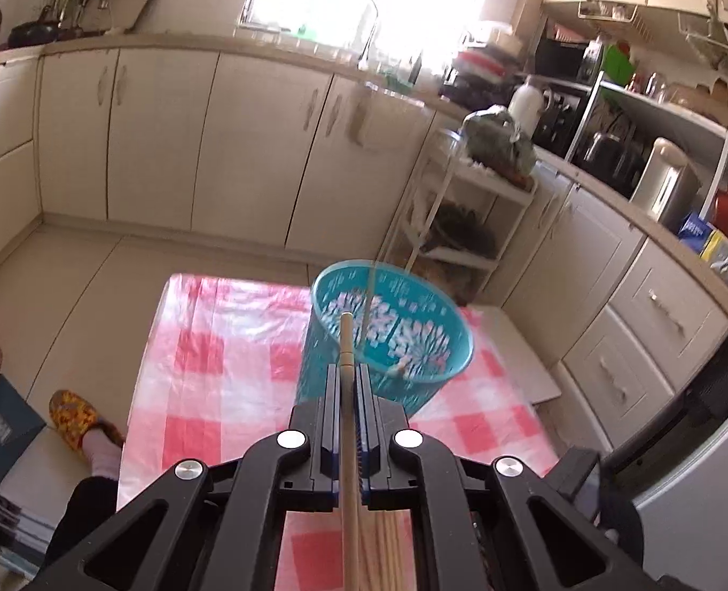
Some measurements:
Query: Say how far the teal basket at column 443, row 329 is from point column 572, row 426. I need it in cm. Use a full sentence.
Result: Measured point to point, the teal basket at column 443, row 329 and point column 572, row 426 are 76.0 cm apart.
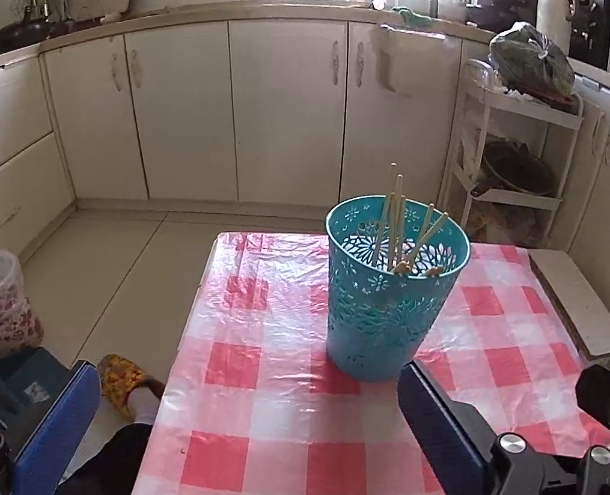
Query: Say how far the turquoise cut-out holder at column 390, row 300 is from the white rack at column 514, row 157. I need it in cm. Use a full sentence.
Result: Measured point to point, the turquoise cut-out holder at column 390, row 300 and the white rack at column 514, row 157 are 105.6 cm apart.
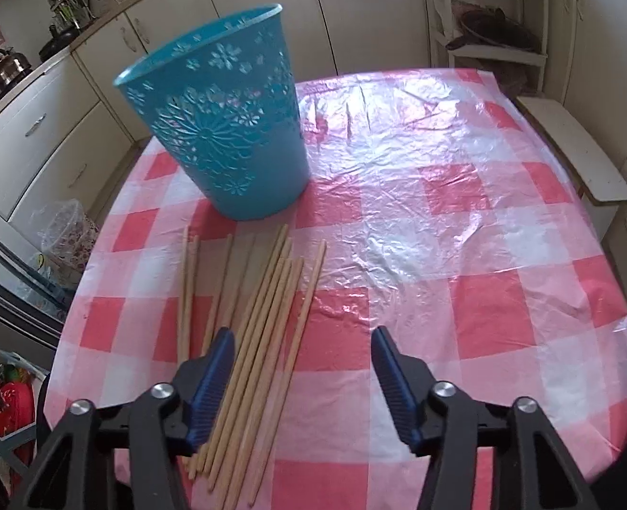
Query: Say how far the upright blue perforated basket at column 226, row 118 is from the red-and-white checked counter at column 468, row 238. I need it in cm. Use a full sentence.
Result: Measured point to point, the upright blue perforated basket at column 226, row 118 and the red-and-white checked counter at column 468, row 238 are 18.7 cm apart.
